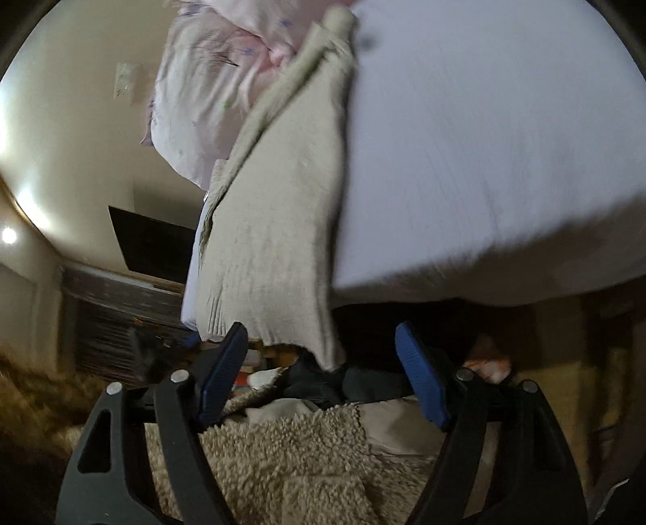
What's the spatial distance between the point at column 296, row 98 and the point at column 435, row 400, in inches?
13.0 in
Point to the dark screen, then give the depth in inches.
column 153, row 242, 48.1 in
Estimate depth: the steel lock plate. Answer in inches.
I don't see the steel lock plate anywhere in the frame.
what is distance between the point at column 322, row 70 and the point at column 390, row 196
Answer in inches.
8.6 in
